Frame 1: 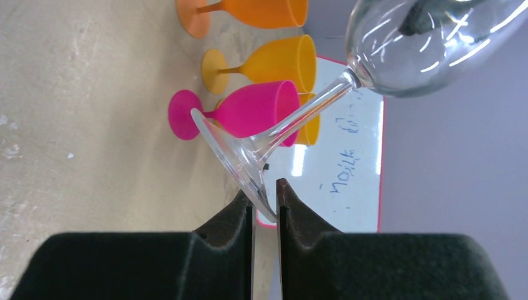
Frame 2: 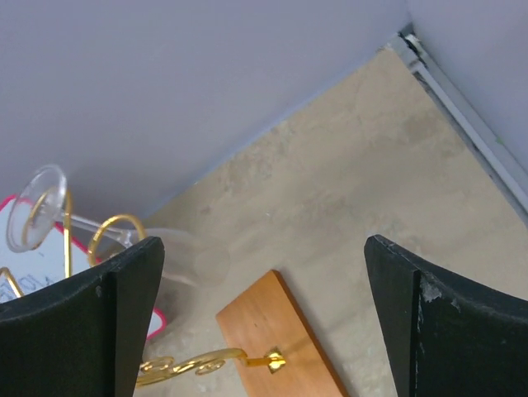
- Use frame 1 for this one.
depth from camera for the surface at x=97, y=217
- 29.3 centimeters.
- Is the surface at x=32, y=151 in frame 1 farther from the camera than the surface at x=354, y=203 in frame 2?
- Nope.
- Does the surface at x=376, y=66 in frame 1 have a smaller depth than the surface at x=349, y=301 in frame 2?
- Yep.
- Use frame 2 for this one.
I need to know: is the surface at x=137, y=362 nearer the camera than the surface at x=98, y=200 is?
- Yep.
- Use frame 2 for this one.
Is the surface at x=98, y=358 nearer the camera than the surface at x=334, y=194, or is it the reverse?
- The surface at x=98, y=358.
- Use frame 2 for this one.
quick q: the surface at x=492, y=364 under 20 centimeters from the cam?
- Yep.
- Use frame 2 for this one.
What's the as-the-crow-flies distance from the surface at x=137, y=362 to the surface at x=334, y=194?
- 43.0 centimeters.
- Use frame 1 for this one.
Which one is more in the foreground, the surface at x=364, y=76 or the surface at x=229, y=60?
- The surface at x=364, y=76.
